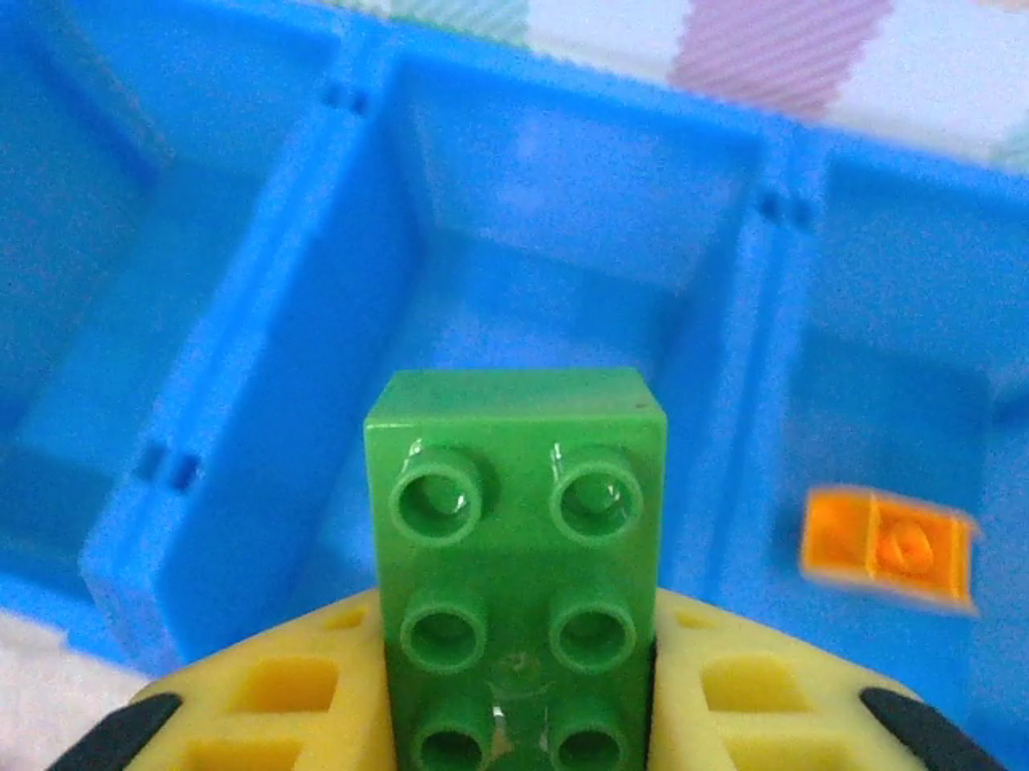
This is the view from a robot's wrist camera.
1. Which is horizontally closer to the image's right edge, the green lego at column 516, row 481 or the orange lego at column 865, row 537? Return JSON.
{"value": "the orange lego"}
2. With depth measured from the camera, does `depth(the green lego at column 516, row 481) < depth(the orange lego at column 865, row 537)` hold? Return JSON.
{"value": "yes"}
3. To wedge a folded napkin into the gap between the green lego at column 516, row 481 and the orange lego at column 865, row 537, which side of the orange lego at column 865, row 537 should it go against, from the camera's view: left or right? Return JSON.
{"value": "left"}
4. Would the green lego at column 516, row 481 need a longer hook than the orange lego at column 865, row 537 to pull it in to the camera? Return JSON.
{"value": "no"}
